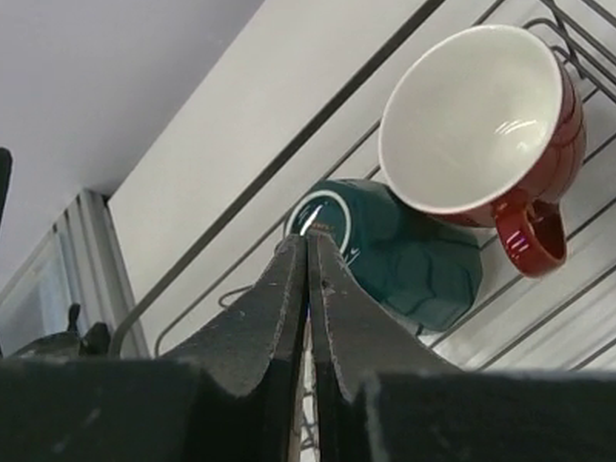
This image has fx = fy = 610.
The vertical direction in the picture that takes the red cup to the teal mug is down.
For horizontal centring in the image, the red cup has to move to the left.
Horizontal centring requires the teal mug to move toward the left.
